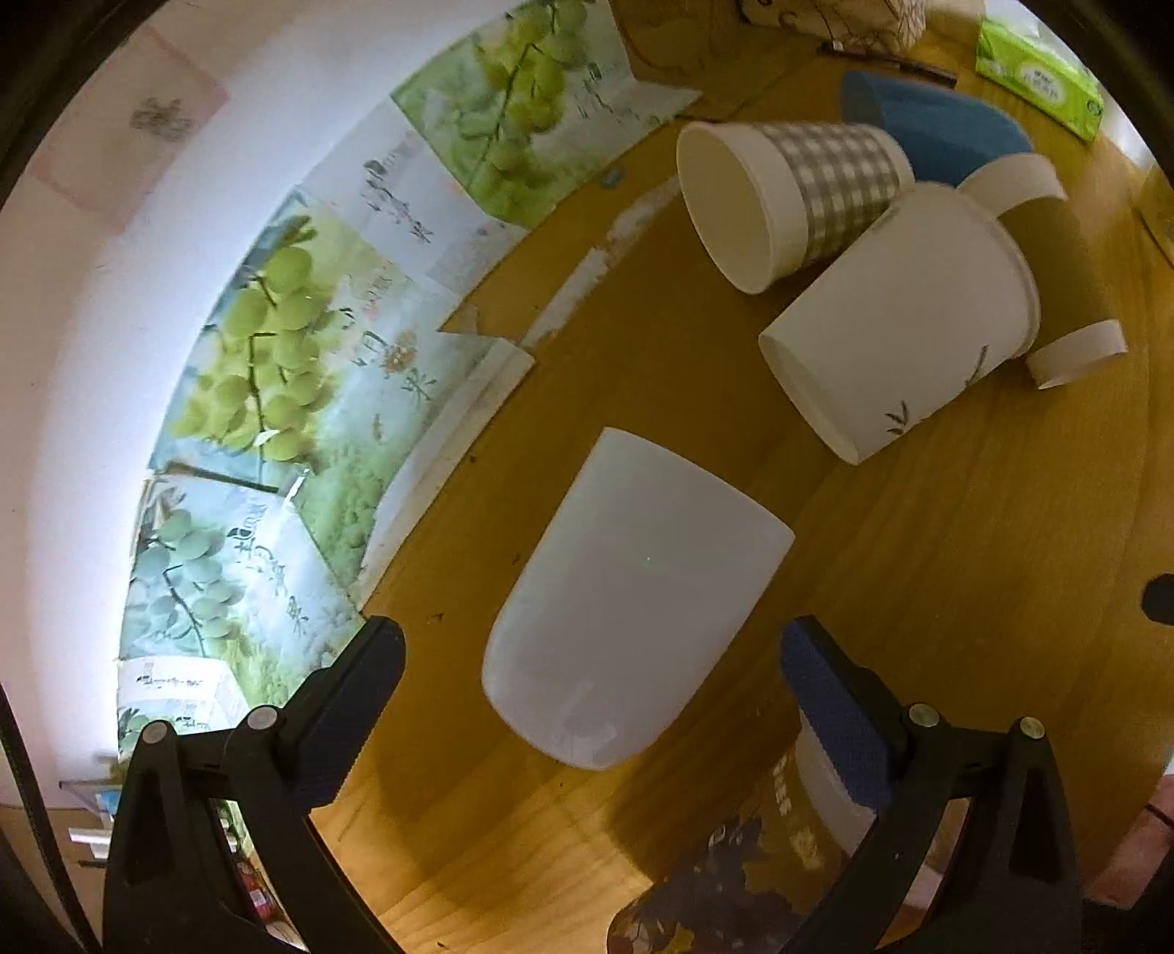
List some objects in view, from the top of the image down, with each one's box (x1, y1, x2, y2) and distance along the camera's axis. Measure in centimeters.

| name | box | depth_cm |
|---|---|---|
| checkered paper cup | [677, 123, 914, 294] | 11.1 |
| white paper cup | [759, 183, 1040, 465] | 8.8 |
| white plastic cup | [482, 429, 794, 770] | 11.1 |

